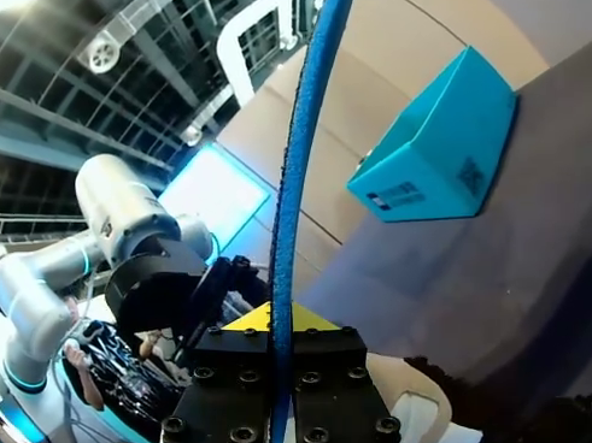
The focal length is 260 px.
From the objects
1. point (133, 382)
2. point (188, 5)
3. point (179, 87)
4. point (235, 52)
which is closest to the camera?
point (133, 382)

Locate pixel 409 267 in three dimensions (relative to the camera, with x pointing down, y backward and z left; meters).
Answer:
(0.076, -0.377, -0.183)

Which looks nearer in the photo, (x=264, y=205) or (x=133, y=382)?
(x=133, y=382)

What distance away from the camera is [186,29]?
11.823 feet

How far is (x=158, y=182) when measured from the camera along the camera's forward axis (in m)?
6.21

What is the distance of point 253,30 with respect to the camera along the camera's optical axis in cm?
478.2

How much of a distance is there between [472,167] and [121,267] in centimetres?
41.6

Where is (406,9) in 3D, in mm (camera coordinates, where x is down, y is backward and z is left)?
(-1655, -1328, -914)

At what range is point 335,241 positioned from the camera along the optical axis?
204.6 centimetres

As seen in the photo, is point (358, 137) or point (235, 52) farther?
point (235, 52)

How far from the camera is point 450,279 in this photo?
0.27 meters

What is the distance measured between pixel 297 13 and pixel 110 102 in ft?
15.91

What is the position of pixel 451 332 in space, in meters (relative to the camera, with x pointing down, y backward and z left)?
(0.114, -0.204, -0.158)

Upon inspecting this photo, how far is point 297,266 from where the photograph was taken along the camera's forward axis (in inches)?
80.59

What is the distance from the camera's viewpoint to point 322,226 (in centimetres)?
204.2

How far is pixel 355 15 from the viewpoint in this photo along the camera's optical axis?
1.60 m

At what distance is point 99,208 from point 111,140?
6.02 meters

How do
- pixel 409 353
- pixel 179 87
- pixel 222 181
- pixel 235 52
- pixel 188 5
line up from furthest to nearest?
pixel 179 87 → pixel 235 52 → pixel 188 5 → pixel 222 181 → pixel 409 353

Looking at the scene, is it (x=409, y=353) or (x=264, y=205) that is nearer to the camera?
(x=409, y=353)

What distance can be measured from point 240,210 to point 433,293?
65.25 inches

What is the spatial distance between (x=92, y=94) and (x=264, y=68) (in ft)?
14.54

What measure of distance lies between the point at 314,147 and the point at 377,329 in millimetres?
1829

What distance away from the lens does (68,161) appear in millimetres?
3424
